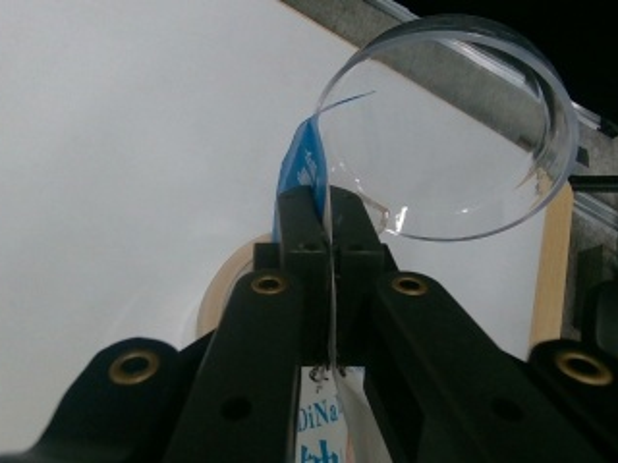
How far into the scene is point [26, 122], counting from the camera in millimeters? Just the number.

238

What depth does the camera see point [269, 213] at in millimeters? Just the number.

273

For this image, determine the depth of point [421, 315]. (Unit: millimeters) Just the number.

71

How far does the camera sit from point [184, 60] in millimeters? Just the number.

291

